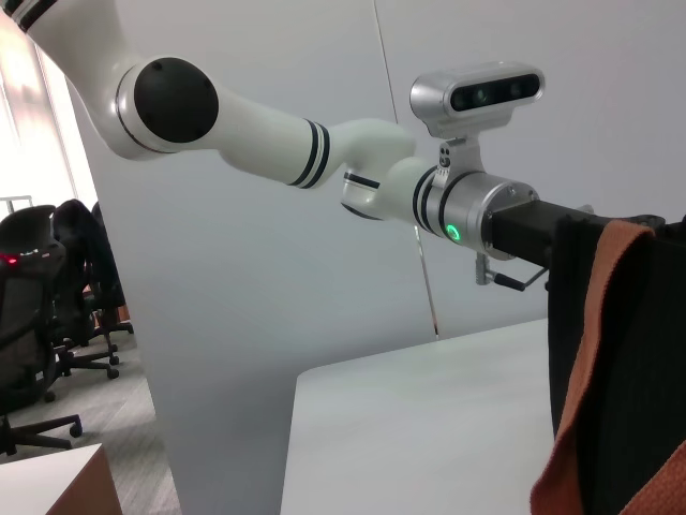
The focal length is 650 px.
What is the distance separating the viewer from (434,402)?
2.182 feet

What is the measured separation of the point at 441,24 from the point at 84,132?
0.464 metres

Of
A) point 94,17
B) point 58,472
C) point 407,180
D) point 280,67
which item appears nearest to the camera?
point 94,17

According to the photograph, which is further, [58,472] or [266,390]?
[58,472]

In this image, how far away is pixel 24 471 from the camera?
1291 millimetres

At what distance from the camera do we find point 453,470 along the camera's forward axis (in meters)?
0.527

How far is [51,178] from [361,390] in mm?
3740

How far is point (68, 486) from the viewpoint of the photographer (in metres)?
1.179

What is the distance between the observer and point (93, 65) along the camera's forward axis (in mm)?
430

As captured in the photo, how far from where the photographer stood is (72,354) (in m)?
3.929

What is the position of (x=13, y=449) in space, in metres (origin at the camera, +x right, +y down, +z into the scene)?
(-1.445, 0.814, 2.809)

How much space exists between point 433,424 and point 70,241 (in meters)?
3.119

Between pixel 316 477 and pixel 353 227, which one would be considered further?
pixel 353 227

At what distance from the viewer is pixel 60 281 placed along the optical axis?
129.86 inches

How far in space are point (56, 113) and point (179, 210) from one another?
11.484ft

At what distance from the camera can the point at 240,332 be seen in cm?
86.8

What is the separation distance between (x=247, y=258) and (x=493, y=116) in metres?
0.472

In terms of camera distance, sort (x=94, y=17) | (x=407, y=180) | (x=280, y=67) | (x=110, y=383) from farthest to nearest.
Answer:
(x=110, y=383) → (x=280, y=67) → (x=407, y=180) → (x=94, y=17)

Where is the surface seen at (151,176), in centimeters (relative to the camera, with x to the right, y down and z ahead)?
(-25.3, -10.5, 83.0)

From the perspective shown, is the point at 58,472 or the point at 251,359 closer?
the point at 251,359

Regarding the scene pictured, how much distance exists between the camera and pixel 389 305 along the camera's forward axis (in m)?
0.870

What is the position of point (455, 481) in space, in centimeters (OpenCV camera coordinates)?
(8.2, 17.3, 51.0)

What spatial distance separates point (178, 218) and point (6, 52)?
144.75 inches
